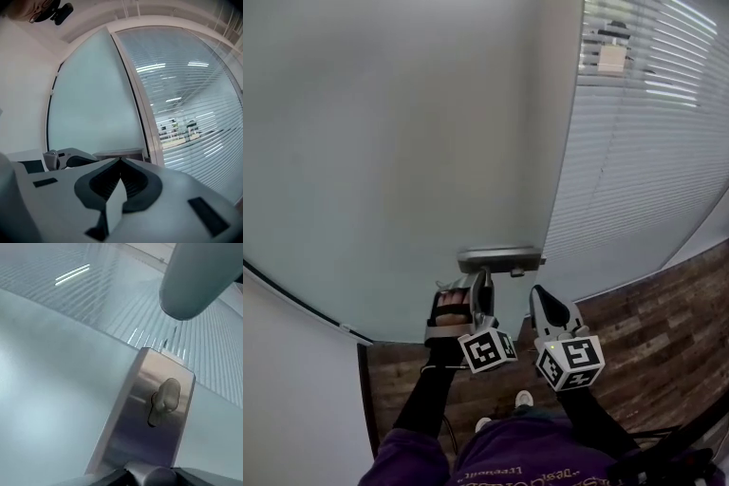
### Camera-to-pixel (x=67, y=294) range?
~44.7 cm

### Find the real distance, not the image one, between pixel (x=167, y=372) and pixel (x=111, y=365).
~20.9 cm

### Please report the distance between the lens and pixel (x=160, y=366).
~13.6 cm

### Estimate the true distance between pixel (x=163, y=359) and pixel (x=67, y=294).
~41.8 cm

### Roughly how much farther back than pixel (x=167, y=372) is pixel (x=111, y=365)?
~20.0 cm

